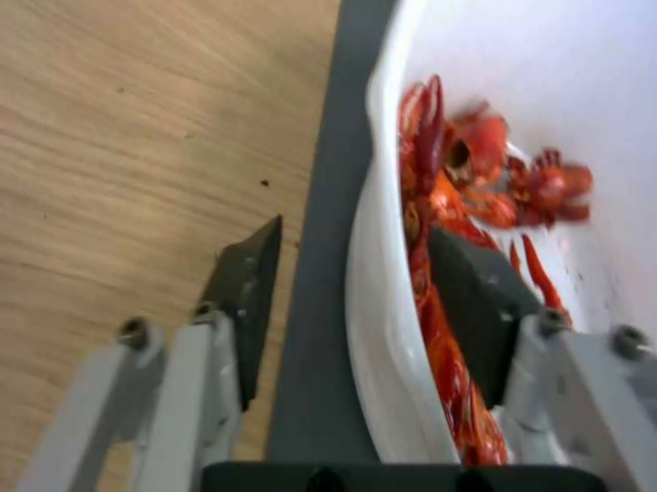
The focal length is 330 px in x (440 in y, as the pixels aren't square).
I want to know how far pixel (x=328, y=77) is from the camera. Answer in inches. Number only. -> 8.4
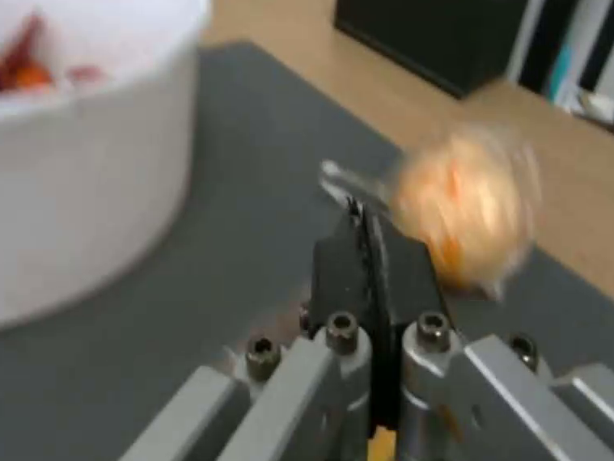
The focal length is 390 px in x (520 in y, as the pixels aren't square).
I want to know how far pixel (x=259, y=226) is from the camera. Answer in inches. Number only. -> 10.3
